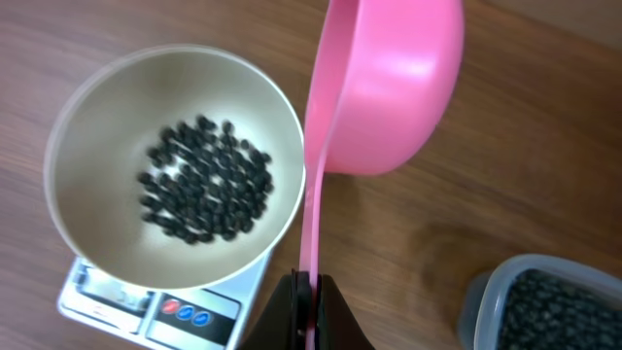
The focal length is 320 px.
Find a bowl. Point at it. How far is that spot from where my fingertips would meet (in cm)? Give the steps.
Where the fingertips would meet: at (307, 290), depth ≈ 9.5 cm
Bowl: at (167, 84), depth ≈ 24.6 cm
Ahead = object depth − fingertip depth = 24.6 − 9.5 = 15.1 cm
Right of the fingertips ≈ -11.0 cm
Down from the fingertips ≈ -10.6 cm
Distance = √(ahead² + right² + down²) = √(15.1² + (-11.0)² + (-10.6)²) = 21.5 cm
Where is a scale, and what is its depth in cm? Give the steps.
Position in the image: (189, 319)
Opposite edges: (57, 304), (253, 301)
Span in pixels = √((253 − 57)² + (304 − 301)²) = 196 px
Actual span ≈ 16.3 cm
Distance = focal length × actual span ÷ span in pixels = 320 × 16.3 ÷ 196 = 26.6 cm
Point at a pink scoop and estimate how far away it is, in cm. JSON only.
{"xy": [390, 52], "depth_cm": 9.0}
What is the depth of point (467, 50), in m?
0.362
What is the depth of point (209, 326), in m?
0.265
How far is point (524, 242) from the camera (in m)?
0.321
